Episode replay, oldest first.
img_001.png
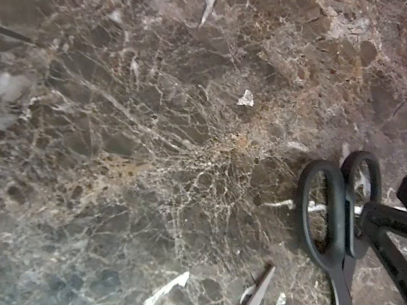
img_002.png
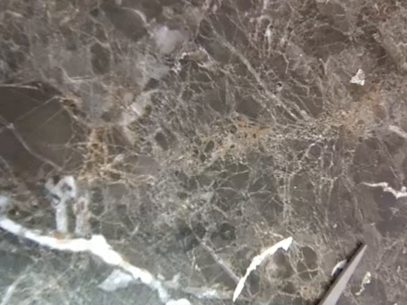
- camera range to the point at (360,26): 191 mm.
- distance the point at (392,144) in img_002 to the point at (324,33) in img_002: 79 mm.
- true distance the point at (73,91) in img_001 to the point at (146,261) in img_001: 80 mm.
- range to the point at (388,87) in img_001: 247 mm.
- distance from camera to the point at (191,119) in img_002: 160 mm.
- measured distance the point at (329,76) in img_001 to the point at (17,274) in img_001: 190 mm.
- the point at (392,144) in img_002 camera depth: 212 mm.
